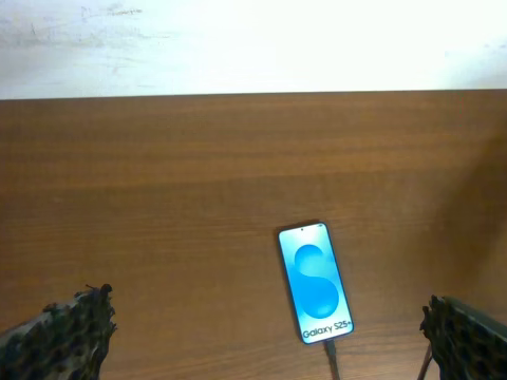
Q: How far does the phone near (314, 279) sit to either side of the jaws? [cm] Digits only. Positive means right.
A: 5.3
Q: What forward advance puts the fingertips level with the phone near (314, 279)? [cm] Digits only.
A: 31.0
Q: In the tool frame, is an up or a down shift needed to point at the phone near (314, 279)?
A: down
